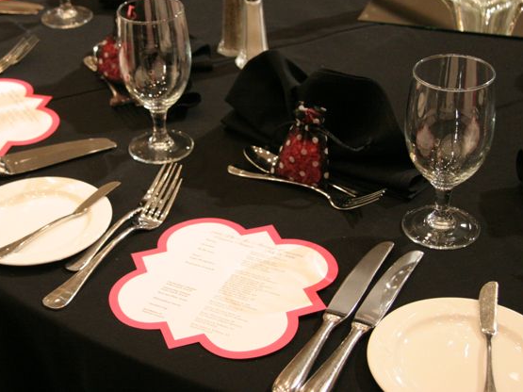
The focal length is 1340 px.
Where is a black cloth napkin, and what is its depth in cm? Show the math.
Position in the image: (343, 120)
Edge pixels: (237, 76), (426, 182)
Size in the image = √((426 - 237)² + (182 - 76)²) = 217 px
Physical size ≈ 20.8 cm
Depth = focal length · physical size / size in the image = 1340 · 20.8 / 217 = 128.4 cm
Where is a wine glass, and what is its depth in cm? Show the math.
Position in the image: (448, 141)
Edge pixels: (438, 247), (455, 55)
Size in the image = √((455 - 438)² + (247 - 55)²) = 193 px
Physical size ≈ 16.7 cm
Depth = focal length · physical size / size in the image = 1340 · 16.7 / 193 = 115.9 cm
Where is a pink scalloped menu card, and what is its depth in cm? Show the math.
Position in the image: (224, 287)
Edge pixels: (109, 293), (335, 276)
Size in the image = √((335 - 109)² + (293 - 276)²) = 227 px
Physical size ≈ 19.5 cm
Depth = focal length · physical size / size in the image = 1340 · 19.5 / 227 = 115.1 cm
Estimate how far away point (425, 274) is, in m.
1.15
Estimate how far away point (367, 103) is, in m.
1.28
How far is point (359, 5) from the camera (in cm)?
164.5
